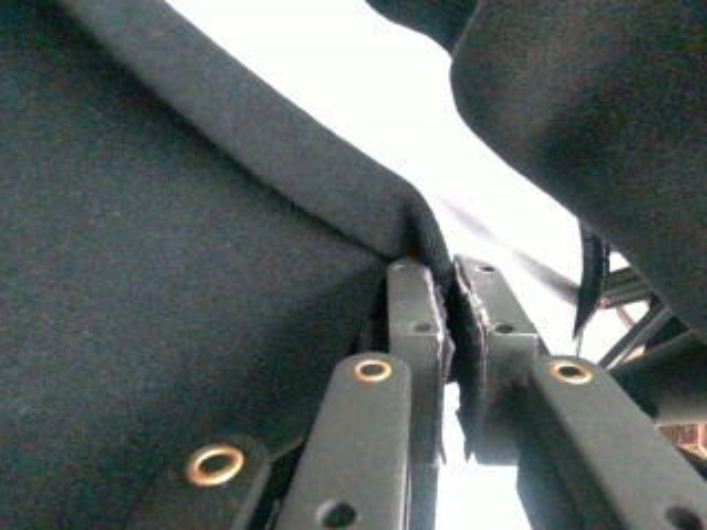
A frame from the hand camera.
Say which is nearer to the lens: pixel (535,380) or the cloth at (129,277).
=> pixel (535,380)
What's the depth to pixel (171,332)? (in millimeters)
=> 98 millimeters
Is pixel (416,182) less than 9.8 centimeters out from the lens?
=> no
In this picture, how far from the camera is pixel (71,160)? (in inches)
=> 3.8 inches
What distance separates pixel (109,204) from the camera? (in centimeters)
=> 9.8 centimeters
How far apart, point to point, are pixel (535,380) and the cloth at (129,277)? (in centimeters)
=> 7.7 centimeters
